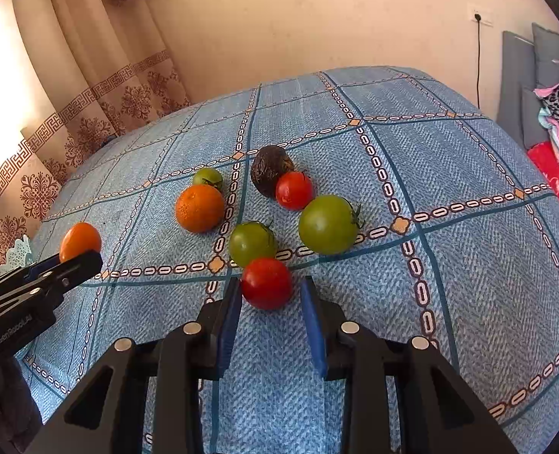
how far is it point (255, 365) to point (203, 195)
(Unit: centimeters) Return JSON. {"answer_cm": 12.3}
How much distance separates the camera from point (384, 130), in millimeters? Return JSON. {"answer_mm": 200}
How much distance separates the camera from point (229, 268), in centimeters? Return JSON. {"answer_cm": 15.7}
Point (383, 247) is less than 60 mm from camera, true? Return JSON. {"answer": false}
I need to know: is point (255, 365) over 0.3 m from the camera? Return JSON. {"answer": false}
